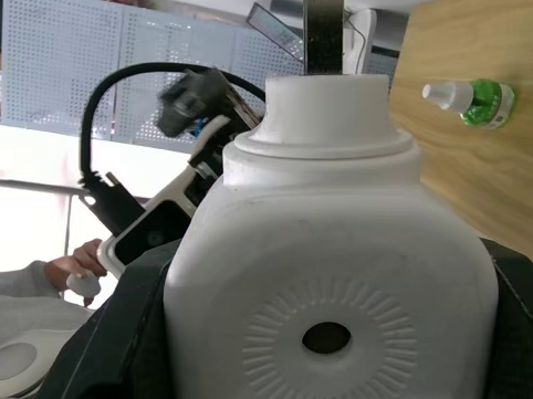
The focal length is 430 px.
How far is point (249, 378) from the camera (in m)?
0.073
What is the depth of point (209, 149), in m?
0.227
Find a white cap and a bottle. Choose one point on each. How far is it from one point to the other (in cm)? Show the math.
White cap: at (451, 96), depth ≈ 42.2 cm
Bottle: at (483, 102), depth ≈ 42.4 cm
Offset in the image plane ≈ 3.3 cm
Depth offset = 42.4 - 42.2 = 0.2 cm
Distance = √(offset in the image plane² + depth offset²) = √(3.3² + 0.2²) = 3.3 cm
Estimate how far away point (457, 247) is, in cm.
6.7
